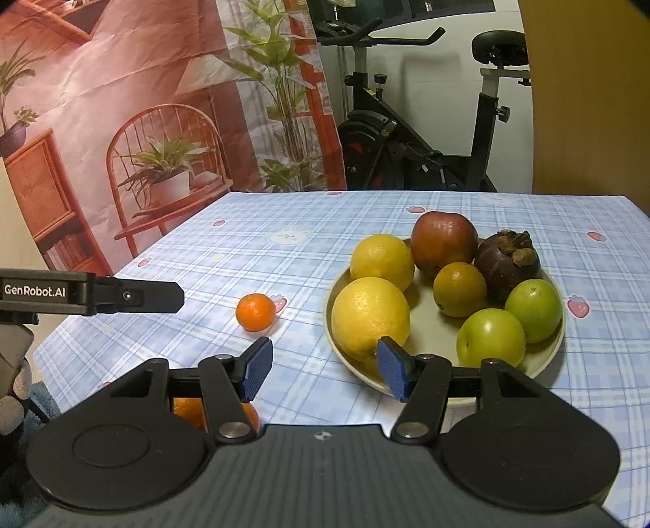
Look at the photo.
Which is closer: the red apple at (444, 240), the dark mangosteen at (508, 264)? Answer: The dark mangosteen
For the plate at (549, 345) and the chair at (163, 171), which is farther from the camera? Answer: The chair
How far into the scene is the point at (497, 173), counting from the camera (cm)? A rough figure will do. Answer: 109 centimeters
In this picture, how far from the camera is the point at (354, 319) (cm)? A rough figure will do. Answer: 19 centimeters
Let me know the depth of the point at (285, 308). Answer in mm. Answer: 294 millimeters
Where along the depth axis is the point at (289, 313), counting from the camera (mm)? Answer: 286 millimeters
